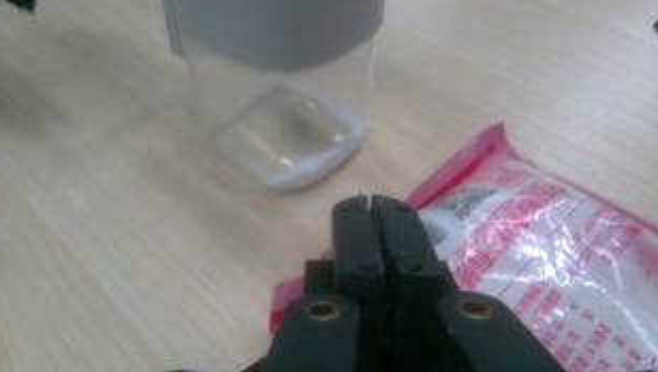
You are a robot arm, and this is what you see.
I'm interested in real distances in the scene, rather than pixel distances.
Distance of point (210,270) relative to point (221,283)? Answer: 0.8 centimeters
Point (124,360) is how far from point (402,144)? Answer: 16.5 centimeters
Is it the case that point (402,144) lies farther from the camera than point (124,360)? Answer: yes
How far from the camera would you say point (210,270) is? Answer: 19.5 centimeters
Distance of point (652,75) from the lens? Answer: 30.1 centimeters
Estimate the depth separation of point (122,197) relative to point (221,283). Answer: 3.0 centimeters
